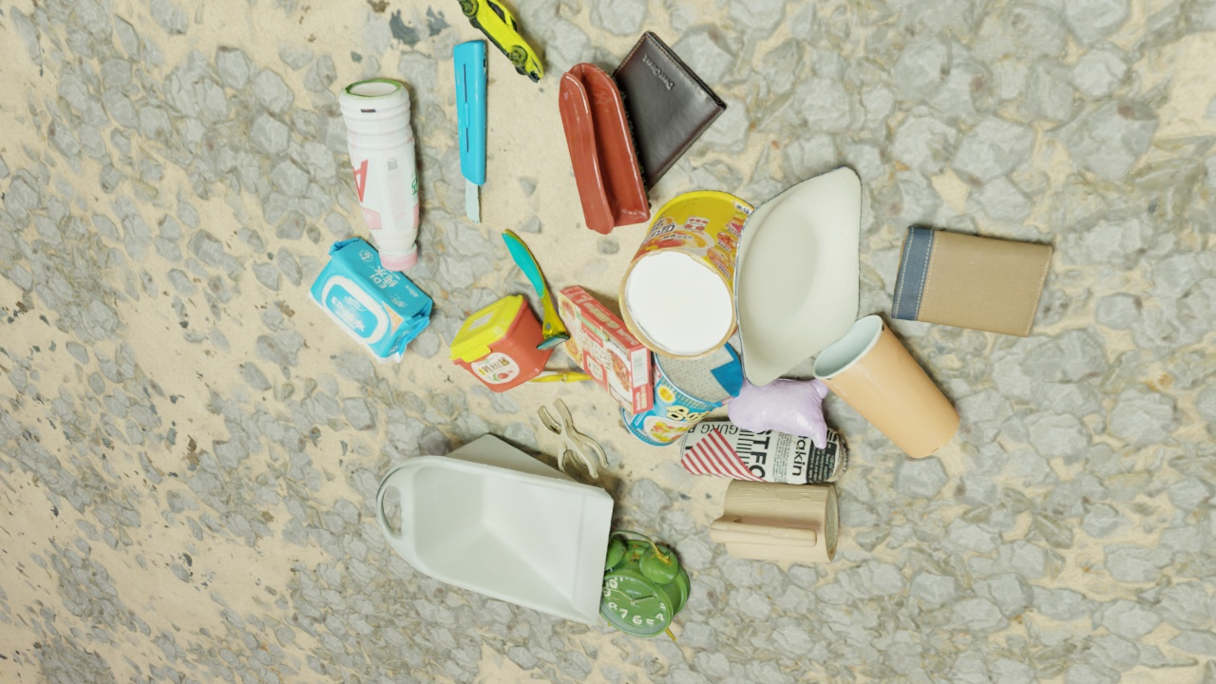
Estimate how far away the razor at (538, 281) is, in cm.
91.4
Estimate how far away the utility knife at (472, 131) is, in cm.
86.7
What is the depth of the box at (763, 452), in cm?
89.5
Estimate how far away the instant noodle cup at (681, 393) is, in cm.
88.0
